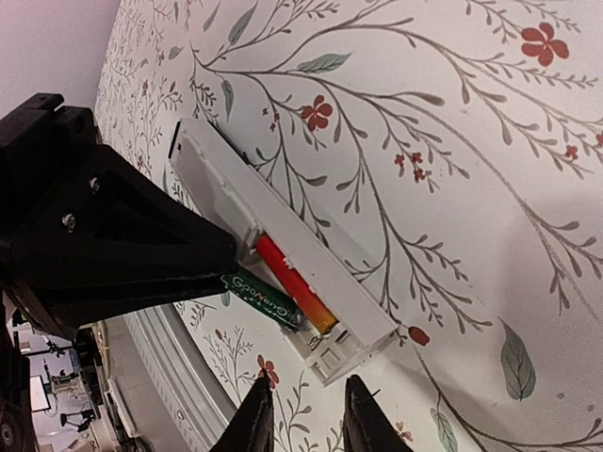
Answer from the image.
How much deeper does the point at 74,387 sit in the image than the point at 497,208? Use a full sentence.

Seen from the camera, the point at 74,387 lies further off than the point at 497,208 by about 213.9 centimetres.

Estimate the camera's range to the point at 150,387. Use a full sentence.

The point at 150,387 appears at a camera distance of 33.6 centimetres.

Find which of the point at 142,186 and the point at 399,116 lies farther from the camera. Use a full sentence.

Looking at the point at 142,186 and the point at 399,116, the one further back is the point at 142,186.

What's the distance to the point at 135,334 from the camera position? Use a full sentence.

Looking through the camera, the point at 135,334 is about 34.4 centimetres away.

